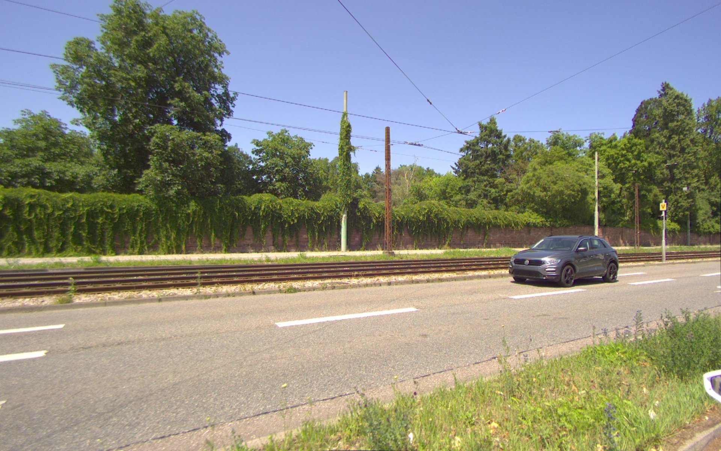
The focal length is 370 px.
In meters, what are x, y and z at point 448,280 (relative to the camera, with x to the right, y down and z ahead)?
(2.68, 1.58, 11.61)

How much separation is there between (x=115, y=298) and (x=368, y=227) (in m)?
19.3

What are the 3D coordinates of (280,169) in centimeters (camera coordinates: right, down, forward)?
(-576, -390, 2563)

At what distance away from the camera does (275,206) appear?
22.4 meters

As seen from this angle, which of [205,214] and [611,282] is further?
[205,214]

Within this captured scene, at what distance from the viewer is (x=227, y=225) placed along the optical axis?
830 inches

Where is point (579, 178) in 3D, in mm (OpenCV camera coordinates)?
(21836, -4802, 37355)

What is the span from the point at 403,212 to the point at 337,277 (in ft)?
54.2

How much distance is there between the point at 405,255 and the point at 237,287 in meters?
13.0

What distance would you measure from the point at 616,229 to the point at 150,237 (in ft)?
165

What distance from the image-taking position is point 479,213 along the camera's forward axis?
32.1 meters

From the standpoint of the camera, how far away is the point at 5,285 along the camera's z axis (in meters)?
9.31

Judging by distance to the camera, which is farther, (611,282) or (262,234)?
(262,234)

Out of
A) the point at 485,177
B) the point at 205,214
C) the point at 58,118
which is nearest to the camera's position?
the point at 205,214

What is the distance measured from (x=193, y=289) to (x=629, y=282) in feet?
40.5

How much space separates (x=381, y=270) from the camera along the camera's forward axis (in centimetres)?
1335

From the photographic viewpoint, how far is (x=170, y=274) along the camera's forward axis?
11181mm

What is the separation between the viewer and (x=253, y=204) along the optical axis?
2171cm

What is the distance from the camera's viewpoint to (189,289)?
29.7 feet

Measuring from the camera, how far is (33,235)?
16602 millimetres

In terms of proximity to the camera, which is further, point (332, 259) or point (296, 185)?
point (296, 185)

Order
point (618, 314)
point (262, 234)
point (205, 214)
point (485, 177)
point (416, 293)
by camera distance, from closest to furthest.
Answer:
point (618, 314)
point (416, 293)
point (205, 214)
point (262, 234)
point (485, 177)

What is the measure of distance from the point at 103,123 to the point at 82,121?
1.10 meters
